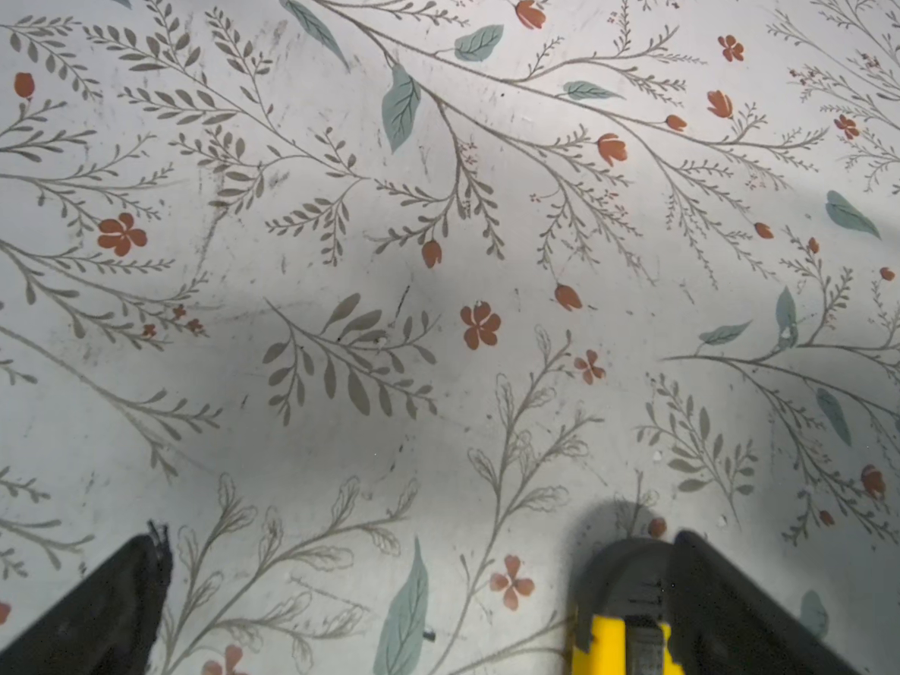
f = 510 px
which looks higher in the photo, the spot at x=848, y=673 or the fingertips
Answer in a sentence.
The fingertips are higher in the photo.
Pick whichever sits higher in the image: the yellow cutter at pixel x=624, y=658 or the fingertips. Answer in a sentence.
In the image, the fingertips appear higher than the yellow cutter at pixel x=624, y=658.
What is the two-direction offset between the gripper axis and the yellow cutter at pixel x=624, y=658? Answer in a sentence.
The sideways and vertical offset from the gripper's axis to the yellow cutter at pixel x=624, y=658 is 6.4 cm to the right and 7.6 cm down.
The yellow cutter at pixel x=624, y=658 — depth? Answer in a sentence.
From where the picture was taken, the yellow cutter at pixel x=624, y=658 is about 15.1 cm away.
